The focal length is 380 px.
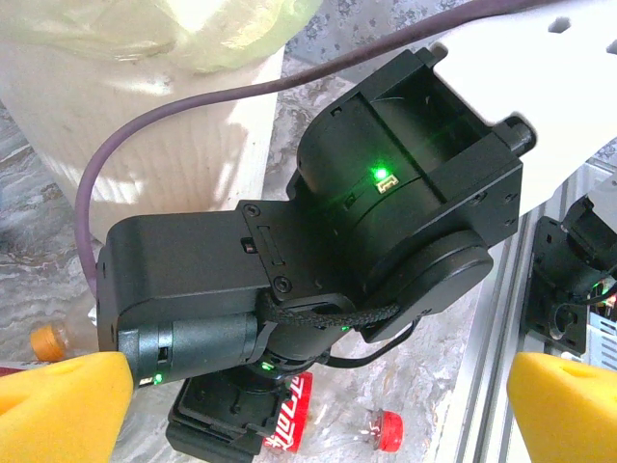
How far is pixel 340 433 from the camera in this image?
335 mm

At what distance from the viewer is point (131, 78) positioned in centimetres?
22.6

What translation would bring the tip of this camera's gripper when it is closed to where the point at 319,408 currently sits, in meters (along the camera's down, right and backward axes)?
(0.127, 0.005, -0.252)

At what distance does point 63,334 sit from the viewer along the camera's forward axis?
1.038 feet

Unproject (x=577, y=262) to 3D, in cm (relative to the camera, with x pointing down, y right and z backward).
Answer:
(3.5, 29.8, -42.1)

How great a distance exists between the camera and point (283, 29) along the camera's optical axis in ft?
0.747

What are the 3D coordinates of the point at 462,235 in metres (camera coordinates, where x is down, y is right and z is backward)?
(0.001, 0.050, -0.126)

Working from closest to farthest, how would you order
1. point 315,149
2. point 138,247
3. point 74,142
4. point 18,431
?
point 18,431, point 138,247, point 315,149, point 74,142

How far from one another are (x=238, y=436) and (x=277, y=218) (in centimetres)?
14.7

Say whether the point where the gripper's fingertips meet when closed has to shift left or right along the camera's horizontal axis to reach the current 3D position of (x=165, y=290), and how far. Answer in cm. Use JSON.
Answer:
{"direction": "left", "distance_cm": 4.8}

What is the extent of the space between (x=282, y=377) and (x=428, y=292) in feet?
0.416

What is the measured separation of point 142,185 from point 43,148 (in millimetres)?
77

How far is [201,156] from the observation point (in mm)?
298

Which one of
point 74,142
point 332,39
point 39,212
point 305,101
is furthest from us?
point 332,39

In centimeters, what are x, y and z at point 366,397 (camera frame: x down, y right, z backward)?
(15.7, 5.1, -35.7)

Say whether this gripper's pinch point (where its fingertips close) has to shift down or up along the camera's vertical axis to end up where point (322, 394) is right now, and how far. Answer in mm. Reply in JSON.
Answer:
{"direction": "down", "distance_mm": 117}

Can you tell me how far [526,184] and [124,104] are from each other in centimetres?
23.3

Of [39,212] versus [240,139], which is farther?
[39,212]

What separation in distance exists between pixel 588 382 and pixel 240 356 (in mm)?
118

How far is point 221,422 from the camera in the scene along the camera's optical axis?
0.708 ft

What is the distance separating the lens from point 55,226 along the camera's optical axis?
0.421 metres

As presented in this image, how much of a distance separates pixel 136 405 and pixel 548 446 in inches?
13.25

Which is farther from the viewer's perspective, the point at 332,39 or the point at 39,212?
the point at 332,39

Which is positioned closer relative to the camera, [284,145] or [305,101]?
[284,145]

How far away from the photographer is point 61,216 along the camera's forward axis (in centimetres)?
42.9

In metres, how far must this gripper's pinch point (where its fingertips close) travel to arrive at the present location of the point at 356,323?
0.044

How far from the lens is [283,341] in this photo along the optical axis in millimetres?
179
